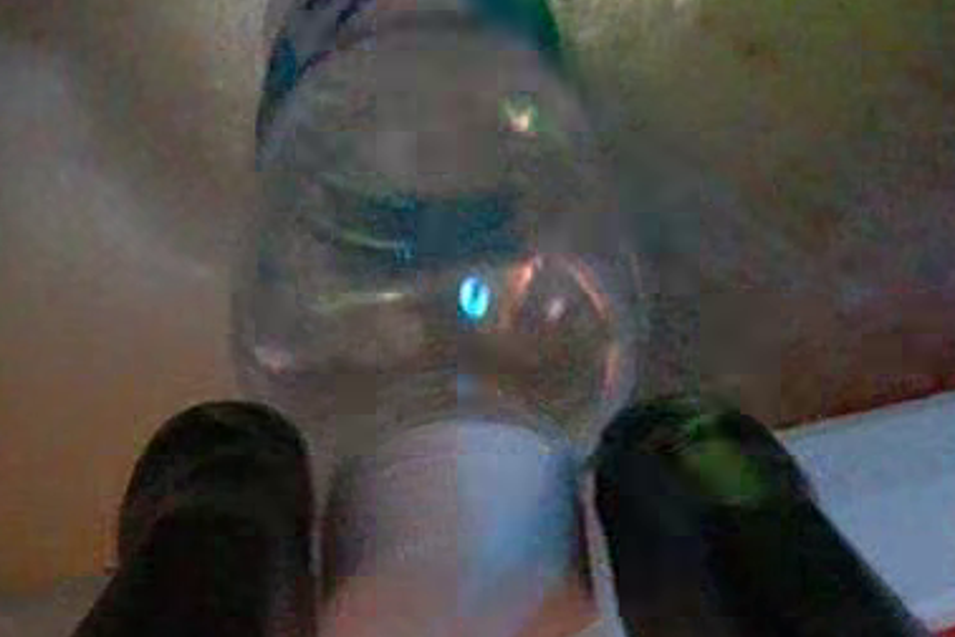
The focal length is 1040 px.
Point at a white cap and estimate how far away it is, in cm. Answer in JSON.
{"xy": [458, 567], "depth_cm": 9.4}
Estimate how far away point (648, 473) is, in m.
0.092
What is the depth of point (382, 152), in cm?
14.1
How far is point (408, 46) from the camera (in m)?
0.149
